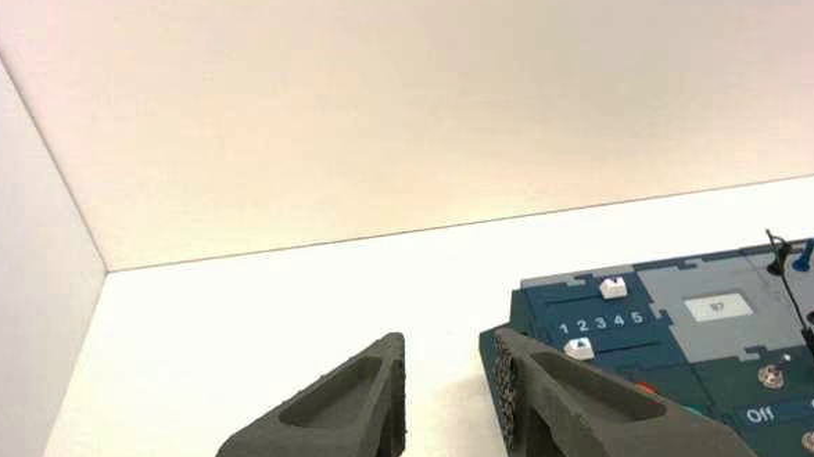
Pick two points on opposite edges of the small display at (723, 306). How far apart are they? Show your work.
Actual size ≈ 4.7 cm
Edge pixels: (691, 311), (746, 303)
Apparent size = sqrt((746 - 691)^2 + (311 - 303)^2) = 56 px
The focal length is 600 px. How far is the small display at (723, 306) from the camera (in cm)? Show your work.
Depth = focal length * actual size / apparent size = 600 * 4.7 / 56 = 50.4 cm
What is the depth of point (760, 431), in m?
0.401
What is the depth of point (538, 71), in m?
0.599
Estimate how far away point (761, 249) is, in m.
0.529
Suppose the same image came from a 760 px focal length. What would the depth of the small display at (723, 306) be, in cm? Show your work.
Depth = focal length * actual size / apparent size = 760 * 4.7 / 56 = 63.8 cm
